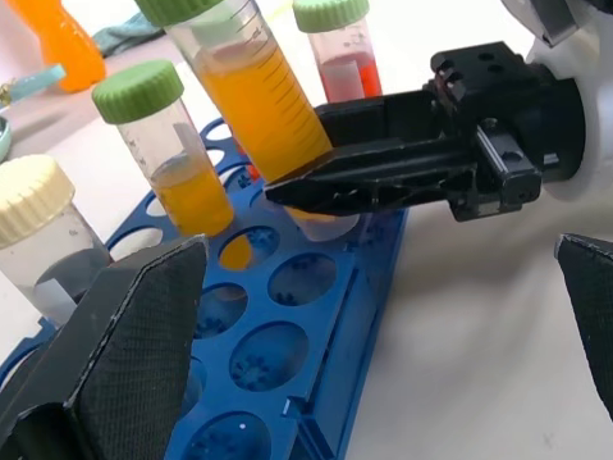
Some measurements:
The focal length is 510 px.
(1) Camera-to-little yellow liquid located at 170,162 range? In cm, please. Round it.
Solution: 21 centimetres
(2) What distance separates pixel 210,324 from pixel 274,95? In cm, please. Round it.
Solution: 9 centimetres
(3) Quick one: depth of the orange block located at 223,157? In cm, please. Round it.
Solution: orange block not found
